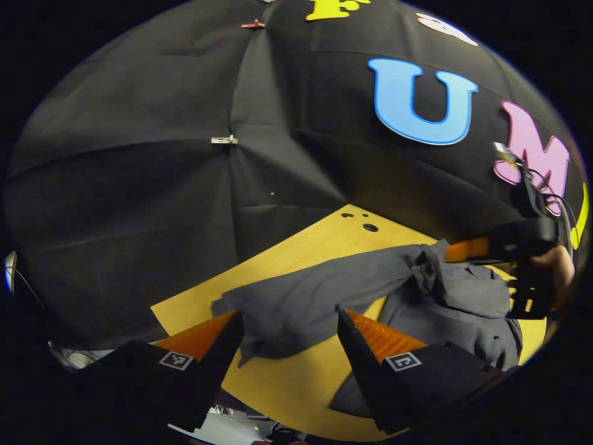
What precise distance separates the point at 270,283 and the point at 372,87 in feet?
2.166

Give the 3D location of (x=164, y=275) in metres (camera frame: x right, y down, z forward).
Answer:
(-0.479, 0.218, 0.579)

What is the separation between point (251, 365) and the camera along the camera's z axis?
7.74 inches

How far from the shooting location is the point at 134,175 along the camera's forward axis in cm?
42.7

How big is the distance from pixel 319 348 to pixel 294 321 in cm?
6.3

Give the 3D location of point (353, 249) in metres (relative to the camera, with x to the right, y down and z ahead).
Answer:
(0.148, 0.078, 0.493)

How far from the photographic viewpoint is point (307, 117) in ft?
2.061

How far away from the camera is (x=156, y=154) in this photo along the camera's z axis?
45.3 centimetres

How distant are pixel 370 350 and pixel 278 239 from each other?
2.477 feet

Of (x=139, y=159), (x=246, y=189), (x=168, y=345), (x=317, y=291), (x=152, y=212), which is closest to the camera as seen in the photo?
(x=168, y=345)

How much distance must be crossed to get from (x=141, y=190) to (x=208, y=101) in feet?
1.268

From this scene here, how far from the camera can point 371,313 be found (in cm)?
30.6

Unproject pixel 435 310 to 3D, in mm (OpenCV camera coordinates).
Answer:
(287, 202, 294)

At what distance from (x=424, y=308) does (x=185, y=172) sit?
0.759 metres

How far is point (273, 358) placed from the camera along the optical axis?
21.1 centimetres

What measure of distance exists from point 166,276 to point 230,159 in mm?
535

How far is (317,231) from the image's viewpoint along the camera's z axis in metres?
0.555

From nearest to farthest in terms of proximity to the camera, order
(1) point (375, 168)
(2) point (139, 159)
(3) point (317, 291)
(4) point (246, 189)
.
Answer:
1. (3) point (317, 291)
2. (2) point (139, 159)
3. (1) point (375, 168)
4. (4) point (246, 189)

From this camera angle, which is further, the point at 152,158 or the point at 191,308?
the point at 152,158

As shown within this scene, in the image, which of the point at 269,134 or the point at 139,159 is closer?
the point at 139,159

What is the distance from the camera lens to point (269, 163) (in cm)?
69.1

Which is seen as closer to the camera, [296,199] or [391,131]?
[391,131]

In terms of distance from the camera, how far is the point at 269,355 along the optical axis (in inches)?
8.46
